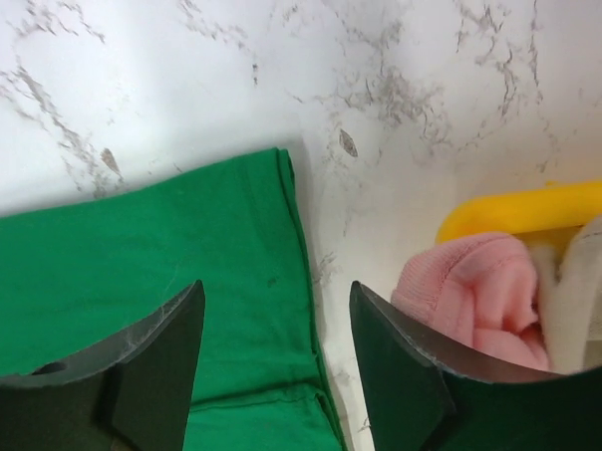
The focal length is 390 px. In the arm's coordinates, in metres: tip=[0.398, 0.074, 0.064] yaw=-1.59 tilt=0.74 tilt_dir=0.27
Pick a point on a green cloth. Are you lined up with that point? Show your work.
Green cloth: at (60, 278)
Spot straight below the gripper: (301, 266)
Gap right in the picture: about -0.146 m
Gap up in the picture: about -0.015 m
Picture right, in the arm's axes = (cos(yaw), sin(yaw)) = (cos(-1.59), sin(-1.59)) = (-0.019, -1.000)
Picture up, in the arm's axes = (-sin(yaw), cos(yaw)) = (1.000, -0.019)
Move = gap right * picture right + gap up * picture up = -0.146 * (-0.019, -1.000) + (-0.015) * (1.000, -0.019) = (-0.012, 0.146) m
Target = tip + move = (0.398, 0.074) + (-0.012, 0.146) = (0.386, 0.220) m
Distance to move = sqrt((-0.012)^2 + 0.146^2) = 0.146 m
Lined up (within 0.02 m)? 0.146 >= 0.02, so no
